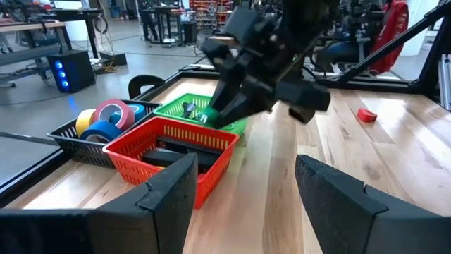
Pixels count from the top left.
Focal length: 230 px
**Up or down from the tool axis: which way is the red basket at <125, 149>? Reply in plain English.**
In the gripper's frame, pointing straight at the red basket at <125, 149> requires the gripper to move down.

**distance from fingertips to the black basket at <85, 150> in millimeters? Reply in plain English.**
The black basket at <85, 150> sits 320 mm from the gripper's fingertips.

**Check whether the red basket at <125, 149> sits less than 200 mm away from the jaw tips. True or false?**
False

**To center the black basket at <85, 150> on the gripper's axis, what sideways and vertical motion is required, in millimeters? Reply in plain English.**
In gripper coordinates, pointing the fingers straight at the black basket at <85, 150> calls for a shift of 223 mm to the left and 91 mm down.

